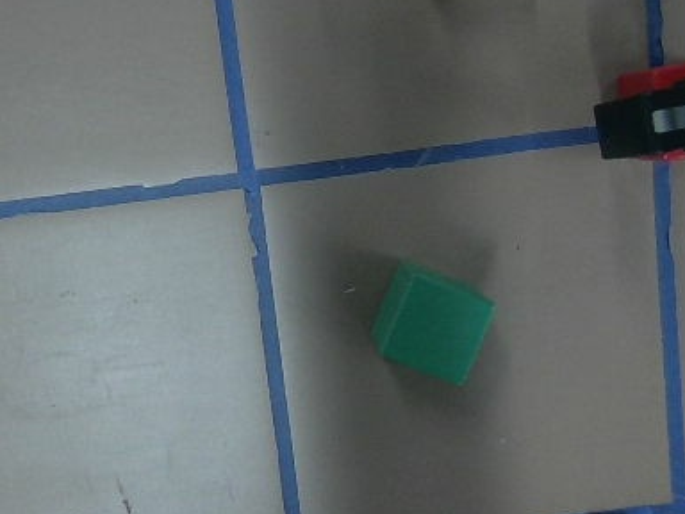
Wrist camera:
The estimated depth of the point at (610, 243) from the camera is 50.5 centimetres.
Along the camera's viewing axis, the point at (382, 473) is 51.7 centimetres out.
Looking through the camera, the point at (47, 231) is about 47.5 centimetres away.
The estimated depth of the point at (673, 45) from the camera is 48.9 centimetres.
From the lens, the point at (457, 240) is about 49.7 centimetres away.
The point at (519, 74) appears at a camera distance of 48.4 centimetres.
